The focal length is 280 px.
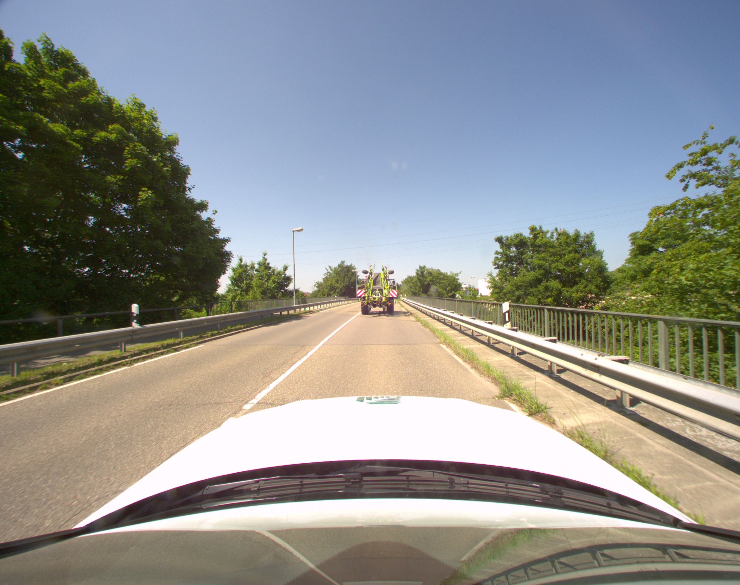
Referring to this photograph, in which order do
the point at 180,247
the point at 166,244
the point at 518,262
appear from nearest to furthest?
the point at 180,247 → the point at 166,244 → the point at 518,262

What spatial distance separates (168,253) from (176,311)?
3.53 meters

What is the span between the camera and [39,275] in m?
9.70

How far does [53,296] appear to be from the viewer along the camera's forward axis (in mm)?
9532

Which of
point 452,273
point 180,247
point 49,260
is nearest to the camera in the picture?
point 49,260

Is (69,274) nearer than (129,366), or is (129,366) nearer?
(129,366)

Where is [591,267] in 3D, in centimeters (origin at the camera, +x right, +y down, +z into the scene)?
(2052, -220, 2630)

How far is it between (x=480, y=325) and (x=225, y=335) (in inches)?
340

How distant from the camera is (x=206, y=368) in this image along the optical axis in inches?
235

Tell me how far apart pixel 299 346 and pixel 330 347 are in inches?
39.6

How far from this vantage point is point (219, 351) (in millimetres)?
7716

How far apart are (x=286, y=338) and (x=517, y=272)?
3459 cm

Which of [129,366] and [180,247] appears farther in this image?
[180,247]

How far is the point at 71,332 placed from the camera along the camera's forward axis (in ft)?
33.5

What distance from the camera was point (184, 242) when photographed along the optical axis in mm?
13340

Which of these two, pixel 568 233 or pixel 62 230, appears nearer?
pixel 62 230

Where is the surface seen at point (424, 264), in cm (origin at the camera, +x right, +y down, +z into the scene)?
(807, -419, 4495)

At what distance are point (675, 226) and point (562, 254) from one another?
32075mm

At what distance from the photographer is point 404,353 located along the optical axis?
6902 mm

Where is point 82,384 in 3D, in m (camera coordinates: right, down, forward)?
(-5.26, 1.65, 4.97)

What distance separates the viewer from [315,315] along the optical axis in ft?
63.7

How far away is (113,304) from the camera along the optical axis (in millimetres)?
11231

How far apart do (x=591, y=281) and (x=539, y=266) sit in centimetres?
485
